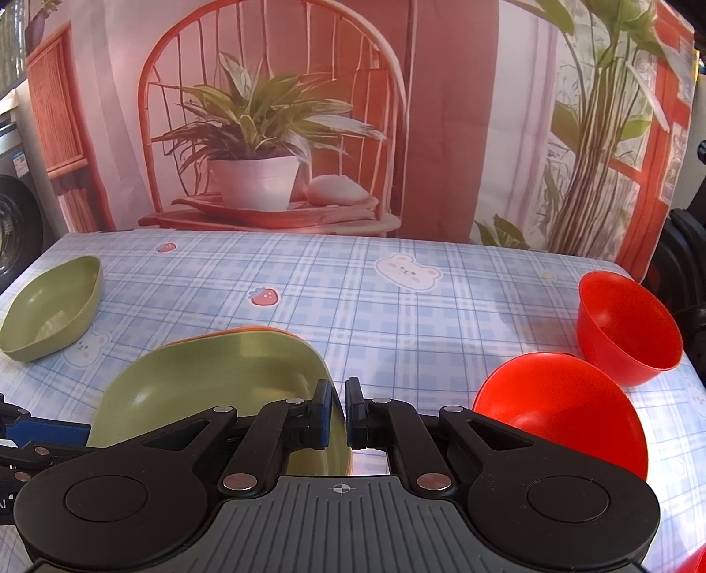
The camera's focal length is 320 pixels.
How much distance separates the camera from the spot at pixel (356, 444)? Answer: Estimated at 0.094 m.
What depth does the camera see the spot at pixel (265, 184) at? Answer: Roughly 0.465 m.
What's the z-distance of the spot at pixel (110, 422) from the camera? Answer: Roughly 0.145 m.
